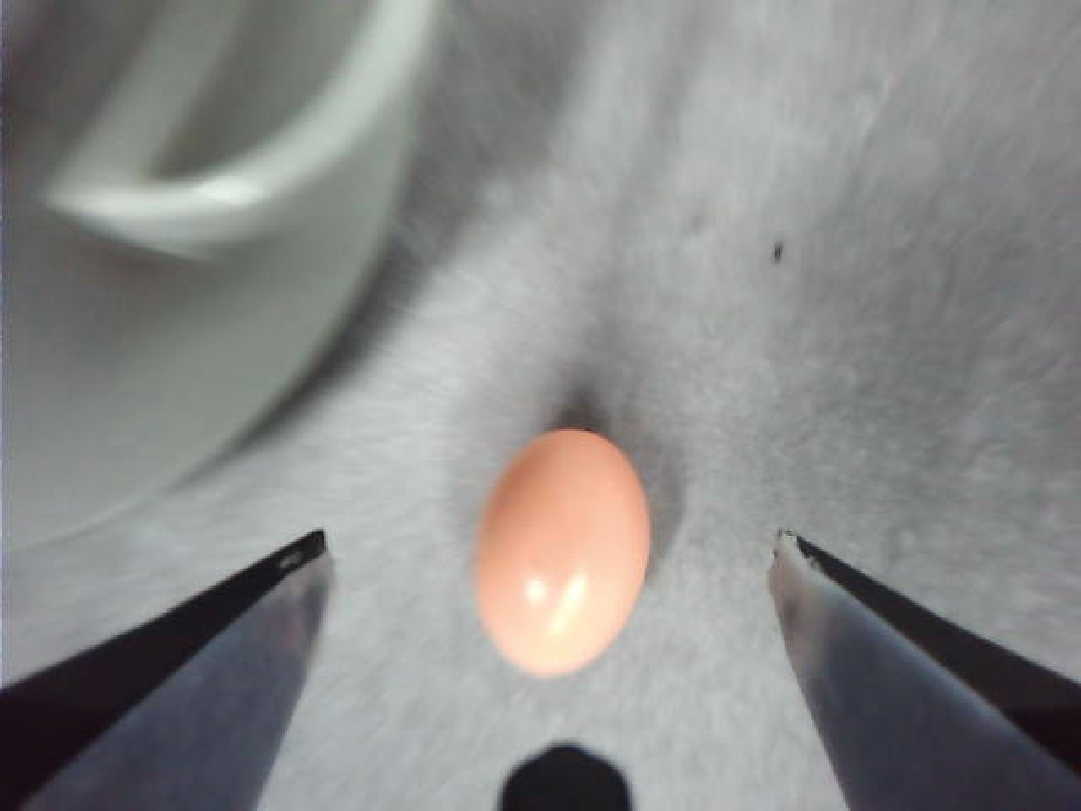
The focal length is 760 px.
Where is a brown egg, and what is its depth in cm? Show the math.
Pixel: (564, 531)
Edges: (544, 674), (581, 432)
Apparent span = sqrt((581 - 544)^2 + (674 - 432)^2) = 245 px
Physical span: about 5.6 cm
Depth = focal length * physical span / apparent span = 760 * 5.6 / 245 = 17.4 cm
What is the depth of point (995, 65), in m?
0.217
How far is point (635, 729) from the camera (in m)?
0.206
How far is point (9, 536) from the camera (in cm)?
17.3
